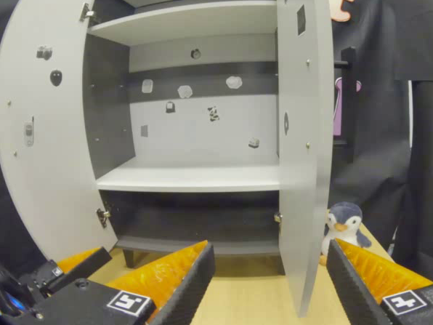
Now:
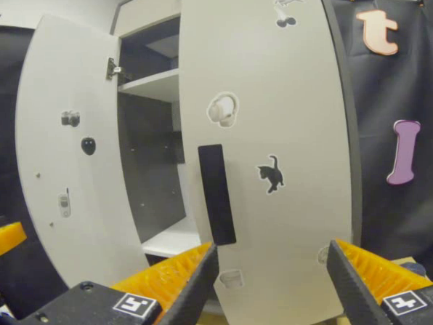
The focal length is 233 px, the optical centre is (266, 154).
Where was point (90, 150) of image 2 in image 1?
[57, 82]
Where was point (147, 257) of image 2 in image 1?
[100, 192]
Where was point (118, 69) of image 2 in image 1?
[90, 13]
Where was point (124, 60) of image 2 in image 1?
[96, 6]
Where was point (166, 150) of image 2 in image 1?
[121, 90]
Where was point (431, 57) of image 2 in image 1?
[382, 29]
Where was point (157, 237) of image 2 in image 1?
[110, 173]
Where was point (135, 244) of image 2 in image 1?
[90, 180]
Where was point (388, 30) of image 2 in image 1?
[344, 0]
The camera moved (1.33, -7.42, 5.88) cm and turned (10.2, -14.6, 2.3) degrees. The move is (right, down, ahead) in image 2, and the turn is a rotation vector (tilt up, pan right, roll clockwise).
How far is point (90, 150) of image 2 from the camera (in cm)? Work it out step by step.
Same point in image 1: (57, 82)
Lens distortion: too large to triangulate
Depth by eye ~ 35.9 cm
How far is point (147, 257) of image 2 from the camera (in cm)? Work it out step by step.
Same point in image 1: (100, 192)
Lens distortion: too large to triangulate
Depth by eye ~ 47.9 cm
